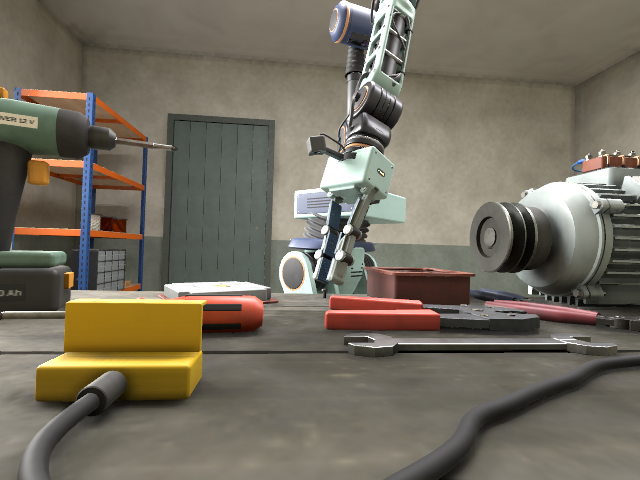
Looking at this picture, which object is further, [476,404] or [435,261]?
[435,261]

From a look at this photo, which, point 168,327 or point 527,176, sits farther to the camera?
point 527,176

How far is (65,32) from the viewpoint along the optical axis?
118.84 inches

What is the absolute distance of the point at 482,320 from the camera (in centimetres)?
31.1

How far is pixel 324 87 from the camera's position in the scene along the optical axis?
3507 millimetres

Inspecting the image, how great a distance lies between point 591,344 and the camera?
254 mm

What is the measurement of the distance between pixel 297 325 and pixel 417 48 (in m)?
3.50

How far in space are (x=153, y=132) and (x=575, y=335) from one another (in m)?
3.69

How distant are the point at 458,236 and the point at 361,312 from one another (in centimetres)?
359.5

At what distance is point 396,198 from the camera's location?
1.03 meters

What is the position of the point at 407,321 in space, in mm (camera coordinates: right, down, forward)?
(77, 72, 309)

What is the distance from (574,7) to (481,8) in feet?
2.20

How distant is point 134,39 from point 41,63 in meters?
0.78

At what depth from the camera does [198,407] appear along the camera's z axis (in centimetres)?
15.4

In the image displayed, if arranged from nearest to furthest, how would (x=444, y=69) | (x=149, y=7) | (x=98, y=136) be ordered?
(x=98, y=136) → (x=149, y=7) → (x=444, y=69)

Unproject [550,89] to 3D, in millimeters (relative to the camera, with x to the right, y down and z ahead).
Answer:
(2471, -1613, 3765)

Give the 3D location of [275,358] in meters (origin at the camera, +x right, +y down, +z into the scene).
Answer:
(-0.028, 0.076, 0.224)

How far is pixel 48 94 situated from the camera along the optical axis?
2.16 meters

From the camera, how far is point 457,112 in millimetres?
3649

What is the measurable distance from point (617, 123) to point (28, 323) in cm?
442.6

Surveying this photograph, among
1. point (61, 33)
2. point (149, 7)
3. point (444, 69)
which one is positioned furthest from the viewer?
point (444, 69)

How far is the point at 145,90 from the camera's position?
332.6 centimetres
